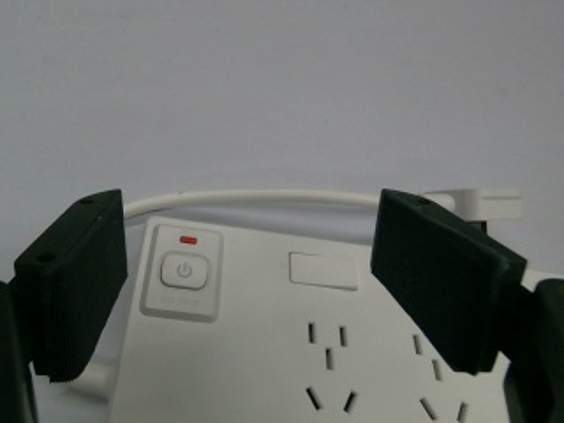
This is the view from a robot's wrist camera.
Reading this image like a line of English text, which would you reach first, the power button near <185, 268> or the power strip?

the power button

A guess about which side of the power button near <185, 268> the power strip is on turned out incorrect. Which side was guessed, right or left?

left

